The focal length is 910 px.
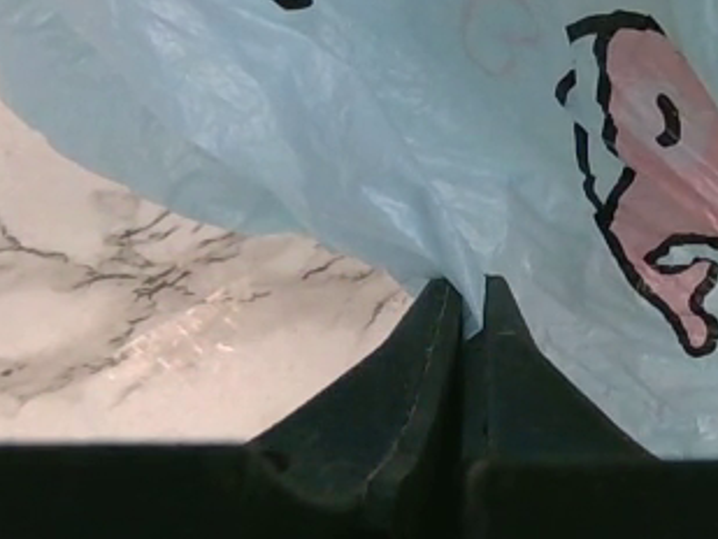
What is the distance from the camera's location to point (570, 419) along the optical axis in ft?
0.286

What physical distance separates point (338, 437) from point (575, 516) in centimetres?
5.5

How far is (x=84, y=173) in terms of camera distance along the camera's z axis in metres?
0.243

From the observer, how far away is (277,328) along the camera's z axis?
10.29 inches

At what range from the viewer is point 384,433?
0.283 feet

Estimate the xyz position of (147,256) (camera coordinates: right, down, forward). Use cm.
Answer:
(-5.5, -0.4, 25.2)

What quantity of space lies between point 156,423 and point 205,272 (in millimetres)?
46

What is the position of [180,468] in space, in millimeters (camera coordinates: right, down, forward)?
(-6, 7, 36)

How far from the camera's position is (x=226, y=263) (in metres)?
0.254

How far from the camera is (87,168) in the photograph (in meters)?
0.242

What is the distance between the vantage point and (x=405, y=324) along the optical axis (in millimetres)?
122

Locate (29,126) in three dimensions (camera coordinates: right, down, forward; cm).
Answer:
(-8.1, -3.6, 23.8)

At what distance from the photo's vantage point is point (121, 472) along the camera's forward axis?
0.035 m

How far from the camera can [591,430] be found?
0.084 metres

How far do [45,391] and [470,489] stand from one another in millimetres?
246

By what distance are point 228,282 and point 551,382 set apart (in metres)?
0.168
